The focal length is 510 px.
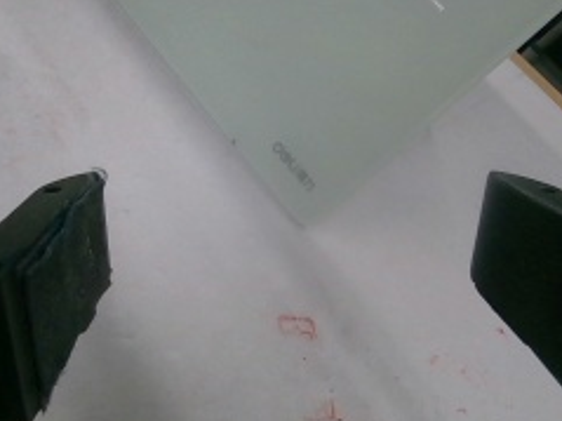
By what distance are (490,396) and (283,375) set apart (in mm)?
89

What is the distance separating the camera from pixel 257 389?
149 mm

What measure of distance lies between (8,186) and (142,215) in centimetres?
4.0

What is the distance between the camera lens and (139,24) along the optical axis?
0.685 ft

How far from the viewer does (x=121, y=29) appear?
0.20 m

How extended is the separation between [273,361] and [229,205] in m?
0.06

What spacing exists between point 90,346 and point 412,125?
12.0cm

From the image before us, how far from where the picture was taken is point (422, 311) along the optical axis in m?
0.20

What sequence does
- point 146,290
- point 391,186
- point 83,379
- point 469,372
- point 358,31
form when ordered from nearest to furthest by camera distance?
point 83,379
point 146,290
point 358,31
point 469,372
point 391,186

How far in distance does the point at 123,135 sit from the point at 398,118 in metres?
0.10

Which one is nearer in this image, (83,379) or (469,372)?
(83,379)

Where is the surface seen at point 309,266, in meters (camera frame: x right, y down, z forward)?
(0.010, 0.020, 0.185)

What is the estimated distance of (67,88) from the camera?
0.17m

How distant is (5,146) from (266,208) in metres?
0.09

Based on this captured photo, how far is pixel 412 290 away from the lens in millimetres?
207

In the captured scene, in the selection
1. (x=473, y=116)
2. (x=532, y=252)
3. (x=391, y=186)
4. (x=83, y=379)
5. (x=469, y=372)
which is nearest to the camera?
(x=532, y=252)

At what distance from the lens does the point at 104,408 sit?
0.409 ft

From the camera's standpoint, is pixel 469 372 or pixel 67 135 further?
pixel 469 372

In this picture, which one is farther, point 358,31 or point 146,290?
point 358,31

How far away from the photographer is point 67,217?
0.08 m

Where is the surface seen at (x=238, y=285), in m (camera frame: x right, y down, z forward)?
(-0.014, 0.024, 0.165)

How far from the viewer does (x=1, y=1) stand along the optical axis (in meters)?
0.18

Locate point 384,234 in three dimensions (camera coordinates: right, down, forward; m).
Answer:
(0.043, 0.010, 0.217)
